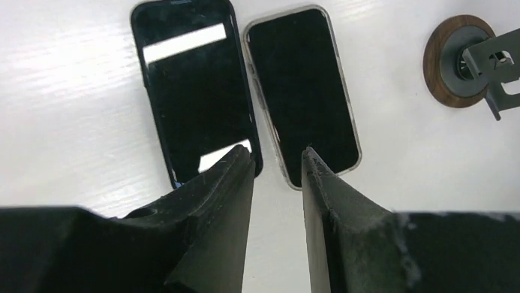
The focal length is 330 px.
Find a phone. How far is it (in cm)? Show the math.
Pixel: (290, 41)
Endpoints: (263, 107), (345, 86)
Size in the image = √((345 − 263)² + (107 − 86)²) = 85 px
True size ≈ 7.4 cm
Depth = focal length × true size ÷ size in the image = 330 × 7.4 ÷ 85 = 28.7 cm
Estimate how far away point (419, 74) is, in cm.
31.9
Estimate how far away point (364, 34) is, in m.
0.29
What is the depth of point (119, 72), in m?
0.24
